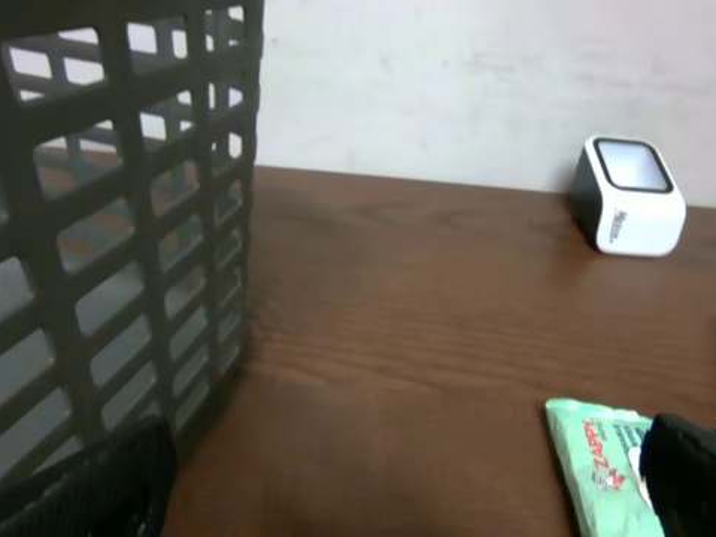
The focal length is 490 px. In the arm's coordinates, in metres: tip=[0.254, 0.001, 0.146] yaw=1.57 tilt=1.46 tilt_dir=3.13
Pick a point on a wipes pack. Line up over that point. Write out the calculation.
Wipes pack: pixel (604, 463)
Going straight down, the gripper lands: below the picture
Error right in the picture ≈ 0.123 m
Error up in the picture ≈ 0.099 m
Picture right, in the arm's axes = (cos(yaw), sin(yaw)) = (cos(1.57), sin(1.57)) = (0.001, 1.000)
Picture up, in the arm's axes = (-sin(yaw), cos(yaw)) = (-1.000, 0.001)
Move = error right * picture right + error up * picture up = 0.123 * (0.001, 1.000) + 0.099 * (-1.000, 0.001) = (-0.099, 0.123) m
New position = tip + move = (0.254, 0.001) + (-0.099, 0.123) = (0.155, 0.124) m
Distance to move = sqrt((-0.099)^2 + 0.123^2) = 0.158 m
Already lined up (within 0.02 m)? 0.158 >= 0.02, so no
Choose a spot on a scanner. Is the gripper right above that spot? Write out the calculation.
Scanner: pixel (628, 196)
Going straight down, the gripper lands: below the picture
Error right in the picture ≈ 0.227 m
Error up in the picture ≈ 0.371 m
Picture right, in the arm's axes = (cos(yaw), sin(yaw)) = (cos(1.57), sin(1.57)) = (0.001, 1.000)
Picture up, in the arm's axes = (-sin(yaw), cos(yaw)) = (-1.000, 0.001)
Move = error right * picture right + error up * picture up = 0.227 * (0.001, 1.000) + 0.371 * (-1.000, 0.001) = (-0.371, 0.227) m
New position = tip + move = (0.254, 0.001) + (-0.371, 0.227) = (-0.117, 0.228) m
Distance to move = sqrt((-0.371)^2 + 0.227^2) = 0.435 m
Lined up (within 0.02 m)? 0.435 >= 0.02, so no
